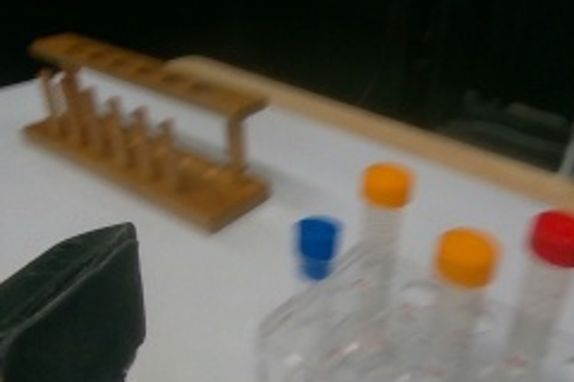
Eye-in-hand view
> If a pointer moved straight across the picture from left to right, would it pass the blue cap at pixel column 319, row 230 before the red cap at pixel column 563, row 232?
Yes
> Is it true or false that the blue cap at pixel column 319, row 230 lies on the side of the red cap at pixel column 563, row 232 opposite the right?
True
